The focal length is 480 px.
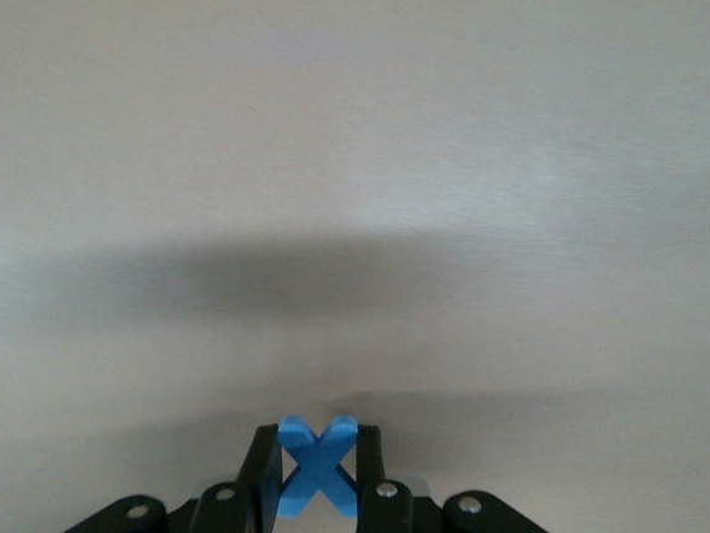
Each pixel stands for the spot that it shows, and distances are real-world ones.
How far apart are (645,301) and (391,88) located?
0.116 meters

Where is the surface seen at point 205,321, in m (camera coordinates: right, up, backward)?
(-0.055, -0.020, -0.175)

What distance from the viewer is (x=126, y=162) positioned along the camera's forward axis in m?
0.174

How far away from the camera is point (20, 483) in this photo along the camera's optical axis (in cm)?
18.1

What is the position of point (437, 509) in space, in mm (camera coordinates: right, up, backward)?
(20, -59, -116)

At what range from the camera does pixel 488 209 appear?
16.9cm

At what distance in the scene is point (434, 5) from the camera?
167mm

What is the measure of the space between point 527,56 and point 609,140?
40 millimetres

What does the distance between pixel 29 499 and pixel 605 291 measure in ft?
0.748

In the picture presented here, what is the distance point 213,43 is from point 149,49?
0.078 ft

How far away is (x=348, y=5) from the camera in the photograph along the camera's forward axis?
0.168m

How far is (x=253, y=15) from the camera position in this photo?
0.170 meters

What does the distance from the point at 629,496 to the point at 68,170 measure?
0.771 ft

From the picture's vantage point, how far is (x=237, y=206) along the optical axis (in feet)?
0.567

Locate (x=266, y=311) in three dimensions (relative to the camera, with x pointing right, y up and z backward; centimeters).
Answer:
(-3.2, -1.6, -17.4)

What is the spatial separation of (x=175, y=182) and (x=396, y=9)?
0.099 metres

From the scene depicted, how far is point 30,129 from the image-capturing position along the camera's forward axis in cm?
17.5

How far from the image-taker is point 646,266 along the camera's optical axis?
0.168 meters
